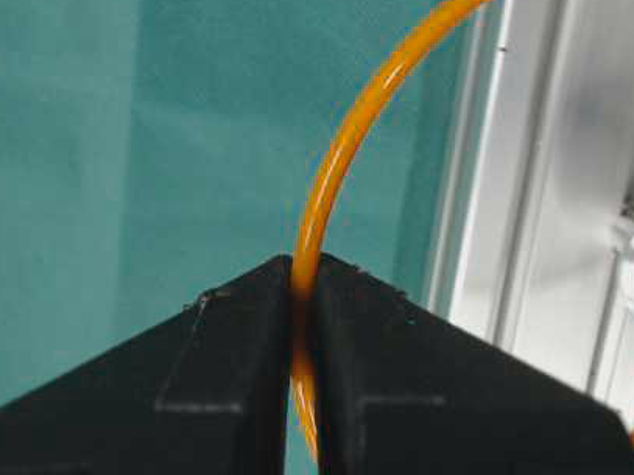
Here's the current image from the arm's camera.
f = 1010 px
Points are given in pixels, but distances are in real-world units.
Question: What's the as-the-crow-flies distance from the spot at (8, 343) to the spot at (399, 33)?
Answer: Roughly 5.5 inches.

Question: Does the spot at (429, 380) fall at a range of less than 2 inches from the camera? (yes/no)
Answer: No.

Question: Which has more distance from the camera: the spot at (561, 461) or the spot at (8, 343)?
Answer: The spot at (8, 343).

